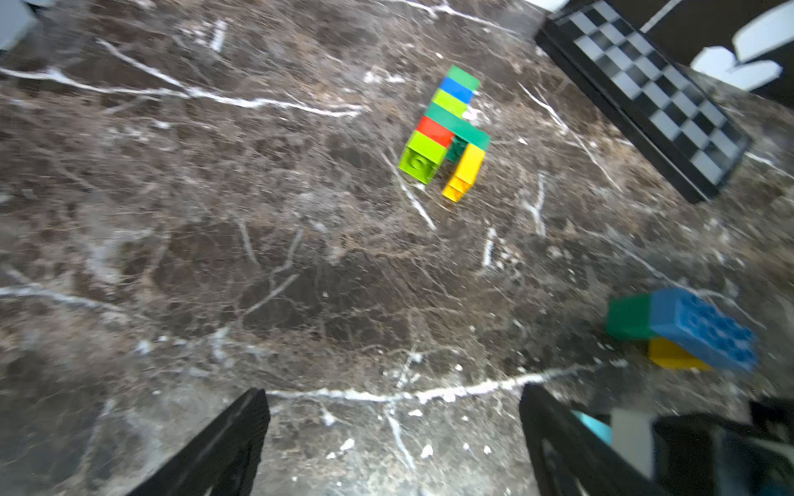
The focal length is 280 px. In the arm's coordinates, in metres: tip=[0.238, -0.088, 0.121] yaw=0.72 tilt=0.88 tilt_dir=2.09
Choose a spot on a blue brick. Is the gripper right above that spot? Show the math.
Blue brick: at (687, 321)
Spot straight below the gripper: (352, 380)
Gap right in the image ≈ 0.233 m
Gap up in the image ≈ 0.035 m
Image right, in the arm's axes = (cos(yaw), sin(yaw)) = (cos(0.72), sin(0.72)) = (0.752, 0.659)
Image up, in the arm's axes = (-sin(yaw), cos(yaw)) = (-0.659, 0.752)
Move = gap right × image right + gap up × image up = 0.233 × (0.752, 0.659) + 0.035 × (-0.659, 0.752) = (0.152, 0.180) m
Target = tip + move = (0.238, -0.088) + (0.152, 0.180) = (0.390, 0.092) m
Length of the move = √(0.152² + 0.180²) = 0.236 m
Lined up (within 0.02 m)? 0.236 ≥ 0.02, so no
